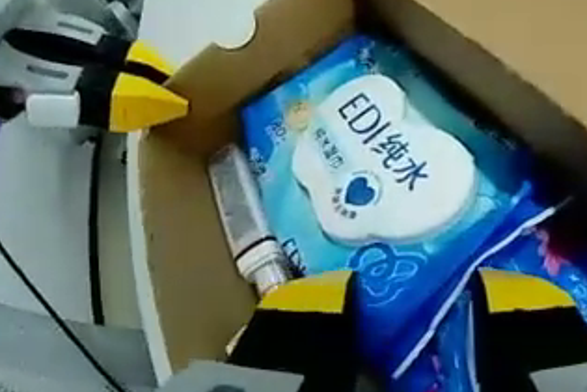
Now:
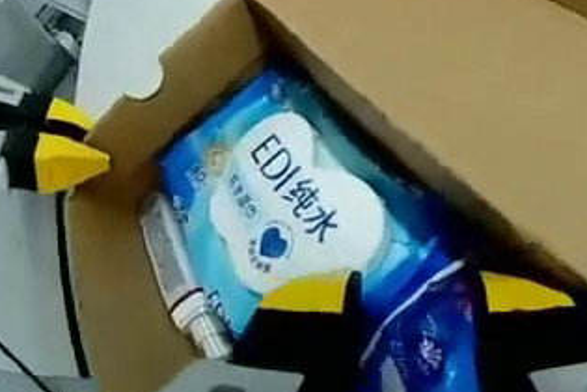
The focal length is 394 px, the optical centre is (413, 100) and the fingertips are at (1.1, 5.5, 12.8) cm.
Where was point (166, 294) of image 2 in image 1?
[233, 241]
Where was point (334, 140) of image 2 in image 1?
[425, 100]
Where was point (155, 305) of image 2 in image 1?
[220, 251]
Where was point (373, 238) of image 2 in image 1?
[461, 190]
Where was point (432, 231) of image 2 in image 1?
[521, 183]
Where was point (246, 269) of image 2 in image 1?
[329, 216]
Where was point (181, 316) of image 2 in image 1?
[247, 263]
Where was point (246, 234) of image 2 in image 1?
[331, 183]
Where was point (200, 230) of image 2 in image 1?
[278, 181]
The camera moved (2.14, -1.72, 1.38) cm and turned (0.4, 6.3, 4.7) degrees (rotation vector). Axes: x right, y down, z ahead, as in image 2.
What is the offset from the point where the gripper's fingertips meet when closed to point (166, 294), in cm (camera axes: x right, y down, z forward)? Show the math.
In image 1: (233, 241)
Lens distortion: too large to triangulate
Depth by eye ≈ 15.9 cm
Right of the camera ≈ -13.0 cm
Down from the camera ≈ 10.2 cm
From the fingertips = (right, down, depth) − fingertips = (-13.0, 10.2, 15.9) − (1.1, 5.5, 12.8) = (-14.1, 4.7, 3.1) cm
Between the fingers? no
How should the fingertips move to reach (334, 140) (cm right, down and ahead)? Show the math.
In image 1: (425, 100)
Lens distortion: small
With the camera's turn undone = (425, 100) rotated by (-0.4, -6.3, -4.7) degrees = (382, 104)
Shift in x = 382 − 334 = 48 px
Pixels from centre = 382 − 413 = -31 px
Depth = (focal length × move right − pixels from centre × move ahead) ÷ shift = (394 × 2.14 − (-31) × 1.38) ÷ 48 = (843.16 − (-42.78)) ÷ 48 = 885.94 ÷ 48 = 18.5 cm
Right of the camera ≈ -3.8 cm
Down from the camera ≈ 2.0 cm
From the fingertips = (right, down, depth) − fingertips = (-3.8, 2.0, 18.5) − (1.1, 5.5, 12.8) = (-4.9, -3.5, 5.7) cm
Between the fingers? no
